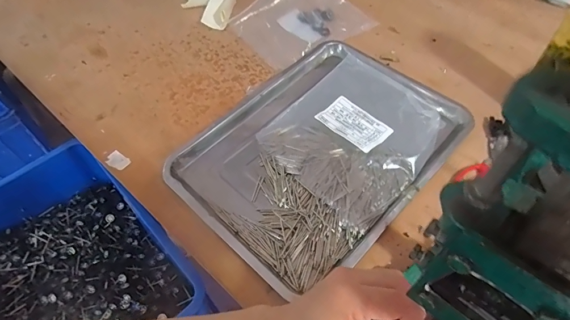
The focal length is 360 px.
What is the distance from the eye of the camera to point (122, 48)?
2.270 ft

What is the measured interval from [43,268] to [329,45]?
73.7 centimetres

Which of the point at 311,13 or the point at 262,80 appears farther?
the point at 311,13

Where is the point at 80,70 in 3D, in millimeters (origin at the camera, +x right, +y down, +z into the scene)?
(-384, -169, 675)

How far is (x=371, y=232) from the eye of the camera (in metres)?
0.429

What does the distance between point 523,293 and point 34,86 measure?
2.381 ft

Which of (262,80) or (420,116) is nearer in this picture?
(420,116)

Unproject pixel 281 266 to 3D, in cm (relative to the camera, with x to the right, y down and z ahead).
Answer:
(-0.4, 12.4, 41.6)

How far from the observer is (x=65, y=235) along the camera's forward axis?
0.776 m

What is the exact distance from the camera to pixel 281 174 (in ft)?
1.618

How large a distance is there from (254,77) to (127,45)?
0.898 feet

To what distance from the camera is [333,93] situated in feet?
1.859

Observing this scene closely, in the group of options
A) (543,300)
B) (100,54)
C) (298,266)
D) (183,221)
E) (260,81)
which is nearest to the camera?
(543,300)

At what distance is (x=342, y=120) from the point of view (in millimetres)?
523

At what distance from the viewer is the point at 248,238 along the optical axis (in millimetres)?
445

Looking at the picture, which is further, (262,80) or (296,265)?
(262,80)

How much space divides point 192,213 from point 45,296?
46.5 centimetres

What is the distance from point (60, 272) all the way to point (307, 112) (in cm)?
62.0

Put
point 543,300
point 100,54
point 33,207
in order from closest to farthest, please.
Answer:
point 543,300 < point 100,54 < point 33,207

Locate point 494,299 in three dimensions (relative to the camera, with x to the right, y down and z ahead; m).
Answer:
(0.094, 0.062, 0.160)

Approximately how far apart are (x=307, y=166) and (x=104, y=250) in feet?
1.773

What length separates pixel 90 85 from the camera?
25.08 inches

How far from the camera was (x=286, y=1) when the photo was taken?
28.78 inches
